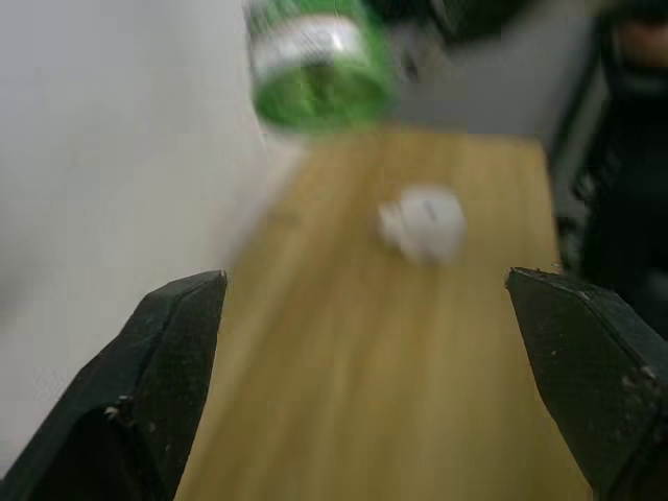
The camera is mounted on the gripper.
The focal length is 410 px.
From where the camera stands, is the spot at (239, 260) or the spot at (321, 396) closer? spot at (321, 396)
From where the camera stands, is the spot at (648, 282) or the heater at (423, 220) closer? heater at (423, 220)
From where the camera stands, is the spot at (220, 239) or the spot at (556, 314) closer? spot at (556, 314)
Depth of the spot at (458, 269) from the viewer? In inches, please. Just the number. 14.1
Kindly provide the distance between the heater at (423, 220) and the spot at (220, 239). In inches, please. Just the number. 7.2
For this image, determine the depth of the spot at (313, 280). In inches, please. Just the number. 14.1
